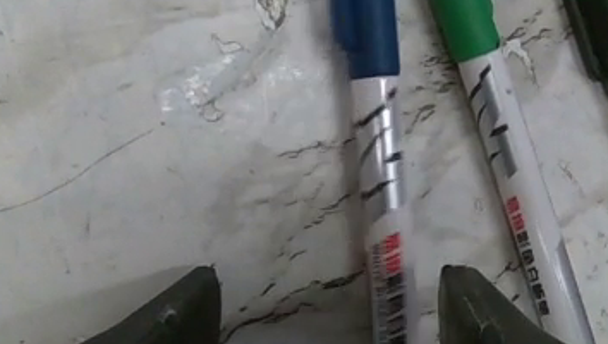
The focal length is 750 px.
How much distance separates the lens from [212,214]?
15.5 cm

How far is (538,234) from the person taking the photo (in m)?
0.168

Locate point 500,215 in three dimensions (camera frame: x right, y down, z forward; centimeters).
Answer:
(4.6, 1.0, 17.2)

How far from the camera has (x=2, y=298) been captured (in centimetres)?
14.5

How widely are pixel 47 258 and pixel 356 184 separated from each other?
0.210ft

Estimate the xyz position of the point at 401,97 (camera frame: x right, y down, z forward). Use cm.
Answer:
(2.2, -1.6, 16.4)

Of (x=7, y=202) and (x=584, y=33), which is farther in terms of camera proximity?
(x=584, y=33)

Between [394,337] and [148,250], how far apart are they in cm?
5.4

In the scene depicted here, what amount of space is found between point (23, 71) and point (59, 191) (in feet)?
0.077

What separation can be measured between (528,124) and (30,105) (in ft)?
0.354

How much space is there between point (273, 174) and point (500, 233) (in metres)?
0.056

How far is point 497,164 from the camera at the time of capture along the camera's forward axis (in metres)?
0.167

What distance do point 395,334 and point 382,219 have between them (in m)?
0.025

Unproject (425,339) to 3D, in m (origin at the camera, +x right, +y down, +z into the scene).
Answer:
(0.028, 0.038, 0.168)

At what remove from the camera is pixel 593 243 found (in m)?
0.179

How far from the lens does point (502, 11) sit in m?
0.169

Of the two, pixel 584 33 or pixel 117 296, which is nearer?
pixel 117 296

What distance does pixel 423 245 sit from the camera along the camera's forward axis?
167 millimetres

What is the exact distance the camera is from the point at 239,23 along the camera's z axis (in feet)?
0.506

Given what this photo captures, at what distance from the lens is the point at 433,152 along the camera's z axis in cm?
16.6
